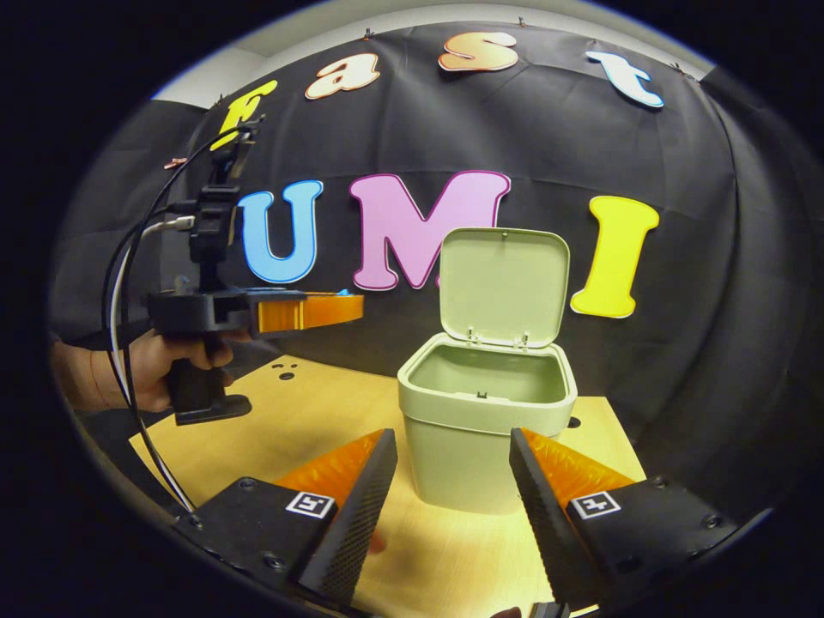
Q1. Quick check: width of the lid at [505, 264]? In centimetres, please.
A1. 19.0

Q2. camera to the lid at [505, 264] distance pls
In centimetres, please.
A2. 38.5

